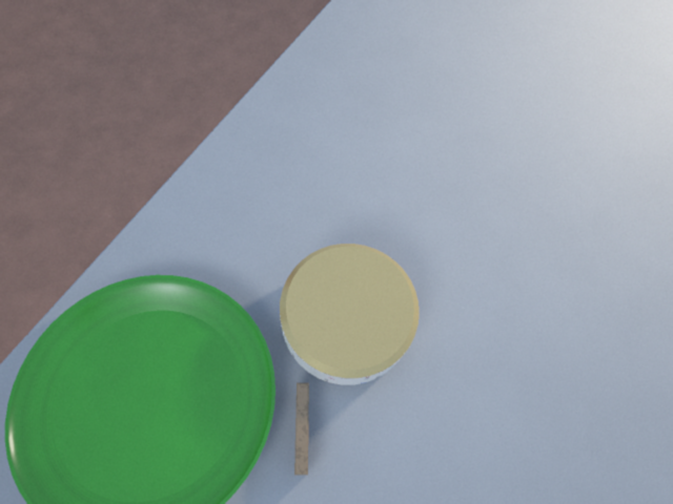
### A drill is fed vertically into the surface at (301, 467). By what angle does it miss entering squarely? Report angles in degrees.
1

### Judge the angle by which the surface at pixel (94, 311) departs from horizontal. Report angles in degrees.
30

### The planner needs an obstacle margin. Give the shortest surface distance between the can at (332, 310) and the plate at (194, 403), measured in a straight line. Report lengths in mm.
12

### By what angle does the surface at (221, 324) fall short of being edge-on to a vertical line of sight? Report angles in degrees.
65

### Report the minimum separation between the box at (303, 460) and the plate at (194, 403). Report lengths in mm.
12

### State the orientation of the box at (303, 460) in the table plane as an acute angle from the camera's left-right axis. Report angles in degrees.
89

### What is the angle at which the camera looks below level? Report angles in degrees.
66

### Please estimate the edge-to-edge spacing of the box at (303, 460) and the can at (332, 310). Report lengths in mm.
7

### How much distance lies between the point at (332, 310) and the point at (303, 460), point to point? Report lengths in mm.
85

